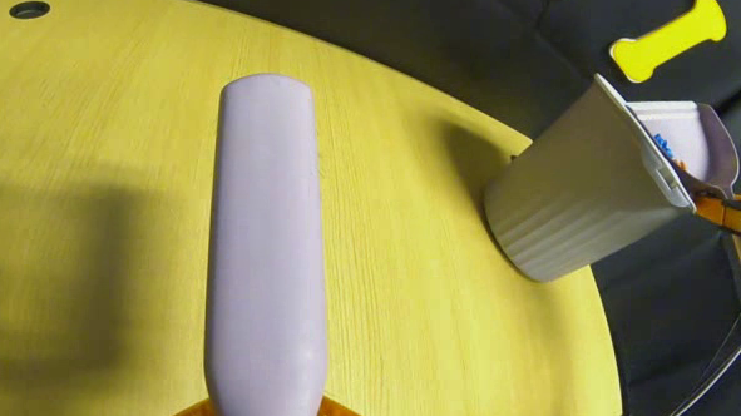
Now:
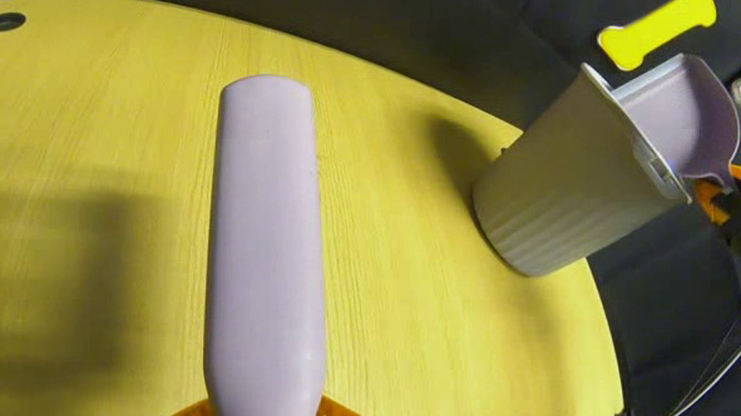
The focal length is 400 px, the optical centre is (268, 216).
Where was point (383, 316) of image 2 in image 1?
[395, 315]
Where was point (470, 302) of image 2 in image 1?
[479, 305]
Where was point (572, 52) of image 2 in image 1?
[584, 62]
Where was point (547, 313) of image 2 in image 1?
[553, 318]
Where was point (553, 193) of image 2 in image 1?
[563, 200]
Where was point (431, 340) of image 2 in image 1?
[441, 340]
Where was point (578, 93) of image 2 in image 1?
[590, 102]
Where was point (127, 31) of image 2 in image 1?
[148, 26]
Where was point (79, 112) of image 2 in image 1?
[101, 104]
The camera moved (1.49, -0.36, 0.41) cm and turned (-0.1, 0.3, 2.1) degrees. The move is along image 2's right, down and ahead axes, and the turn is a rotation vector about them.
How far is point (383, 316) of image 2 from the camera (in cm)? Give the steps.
In image 1: (395, 315)
Lens distortion: too large to triangulate
Depth ≈ 34.3 cm
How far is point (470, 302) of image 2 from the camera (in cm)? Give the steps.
In image 1: (479, 305)
Lens distortion: too large to triangulate
Depth ≈ 39.2 cm
